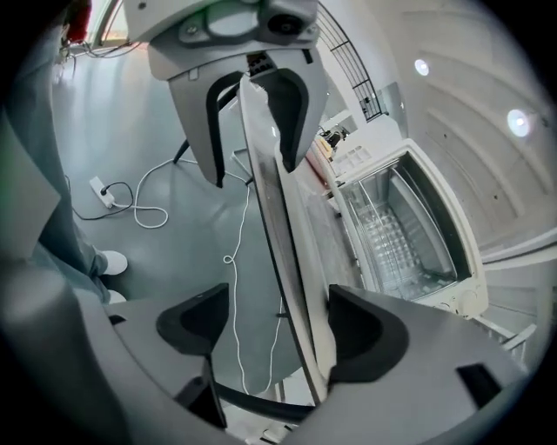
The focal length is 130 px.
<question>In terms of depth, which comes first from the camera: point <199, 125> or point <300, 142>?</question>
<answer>point <199, 125></answer>
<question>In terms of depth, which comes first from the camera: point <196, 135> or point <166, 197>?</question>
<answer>point <196, 135></answer>
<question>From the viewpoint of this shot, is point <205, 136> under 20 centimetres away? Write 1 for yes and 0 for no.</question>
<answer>1</answer>
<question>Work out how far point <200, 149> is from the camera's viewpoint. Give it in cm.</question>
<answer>It's about 10.0 centimetres away.</answer>
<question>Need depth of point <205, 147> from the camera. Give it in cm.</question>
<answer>The depth is 9.9 centimetres.</answer>
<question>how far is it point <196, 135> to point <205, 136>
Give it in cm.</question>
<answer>It's about 0.9 centimetres.</answer>
